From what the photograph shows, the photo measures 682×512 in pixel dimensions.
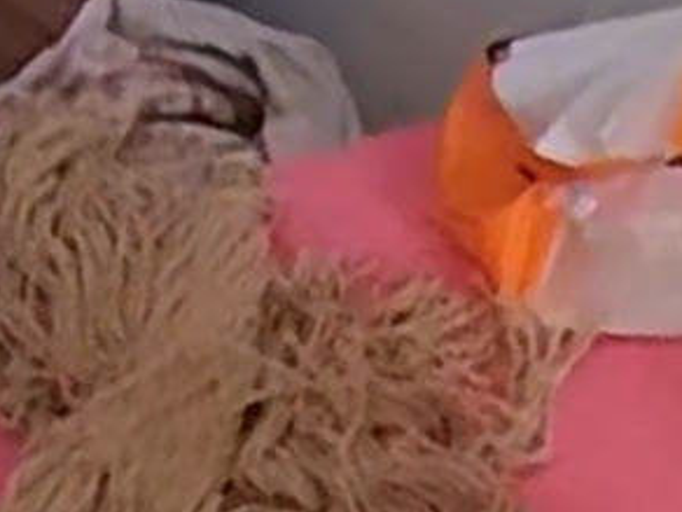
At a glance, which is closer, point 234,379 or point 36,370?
point 234,379

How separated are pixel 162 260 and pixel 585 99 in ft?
0.550

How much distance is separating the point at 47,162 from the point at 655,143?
21.5 centimetres

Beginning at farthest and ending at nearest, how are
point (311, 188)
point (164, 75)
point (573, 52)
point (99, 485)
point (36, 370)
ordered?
point (164, 75), point (311, 188), point (573, 52), point (36, 370), point (99, 485)

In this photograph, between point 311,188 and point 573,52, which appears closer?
point 573,52

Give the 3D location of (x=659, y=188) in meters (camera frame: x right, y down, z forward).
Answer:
(0.113, -0.024, 0.649)

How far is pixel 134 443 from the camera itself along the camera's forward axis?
1.724ft

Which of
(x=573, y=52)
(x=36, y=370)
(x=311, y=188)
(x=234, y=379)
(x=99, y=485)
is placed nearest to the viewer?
(x=99, y=485)

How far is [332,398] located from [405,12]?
4.237 feet

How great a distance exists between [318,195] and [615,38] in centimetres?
15.1

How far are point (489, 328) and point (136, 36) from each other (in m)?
0.701

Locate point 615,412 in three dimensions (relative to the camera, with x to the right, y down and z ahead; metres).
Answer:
(0.091, 0.052, 0.608)

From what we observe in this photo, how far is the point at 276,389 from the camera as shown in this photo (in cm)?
56.3

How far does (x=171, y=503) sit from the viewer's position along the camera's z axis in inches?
19.89

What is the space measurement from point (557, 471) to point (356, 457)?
0.317 ft

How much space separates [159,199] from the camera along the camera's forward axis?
64.2 centimetres

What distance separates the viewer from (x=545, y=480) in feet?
1.935

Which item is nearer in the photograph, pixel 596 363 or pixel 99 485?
pixel 99 485

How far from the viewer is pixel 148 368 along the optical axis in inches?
22.08

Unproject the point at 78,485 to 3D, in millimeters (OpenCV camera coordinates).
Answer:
(-72, 63, 511)

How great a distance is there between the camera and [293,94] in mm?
1250

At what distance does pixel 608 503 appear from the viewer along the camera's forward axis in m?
0.572

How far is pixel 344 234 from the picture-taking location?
2.409ft
